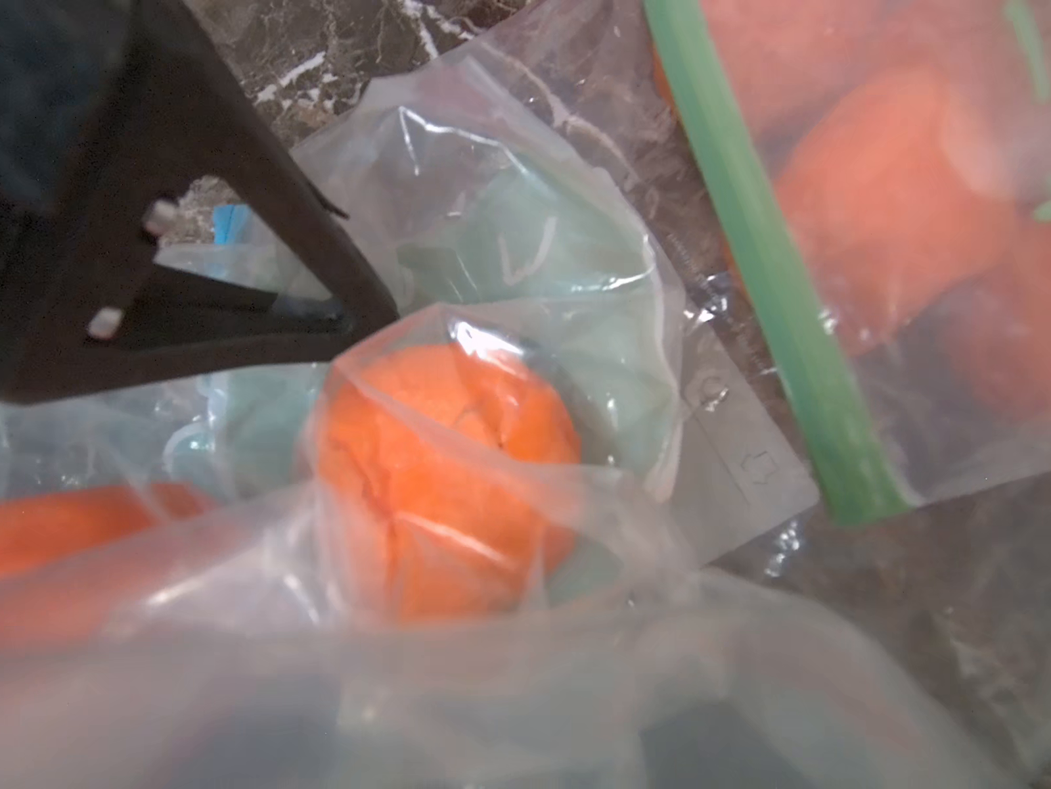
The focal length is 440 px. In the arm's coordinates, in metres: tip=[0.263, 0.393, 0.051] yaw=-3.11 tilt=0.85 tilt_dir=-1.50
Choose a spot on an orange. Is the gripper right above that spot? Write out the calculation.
Orange: at (892, 185)
Going straight down, the gripper lands at: (493, 627)
Gap right in the image ~ 0.087 m
Gap up in the image ~ 0.085 m
Image right, in the arm's axes = (cos(yaw), sin(yaw)) = (cos(-3.11), sin(-3.11)) = (-1.000, -0.032)
Image up, in the arm's axes = (-sin(yaw), cos(yaw)) = (0.032, -1.000)
Move = gap right * image right + gap up * image up = 0.087 * (-1.000, -0.032) + 0.085 * (0.032, -1.000) = (-0.084, -0.088) m
Goal = tip + move = (0.263, 0.393) + (-0.084, -0.088) = (0.179, 0.305) m
Distance to move = sqrt((-0.084)**2 + (-0.088)**2) = 0.122 m
Lined up (within 0.02 m)? 0.122 >= 0.02, so no
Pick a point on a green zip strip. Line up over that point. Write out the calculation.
Green zip strip: at (866, 497)
Going straight down, the gripper lands at: (493, 627)
Gap right in the image ~ 0.072 m
Gap up in the image ~ 0.026 m
Image right, in the arm's axes = (cos(yaw), sin(yaw)) = (cos(-3.11), sin(-3.11)) = (-1.000, -0.032)
Image up, in the arm's axes = (-sin(yaw), cos(yaw)) = (0.032, -1.000)
Move = gap right * image right + gap up * image up = 0.072 * (-1.000, -0.032) + 0.026 * (0.032, -1.000) = (-0.071, -0.028) m
Goal = tip + move = (0.263, 0.393) + (-0.071, -0.028) = (0.192, 0.365) m
Distance to move = sqrt((-0.071)**2 + (-0.028)**2) = 0.076 m
Lined up before the move (within 0.02 m)? 0.076 >= 0.02, so no
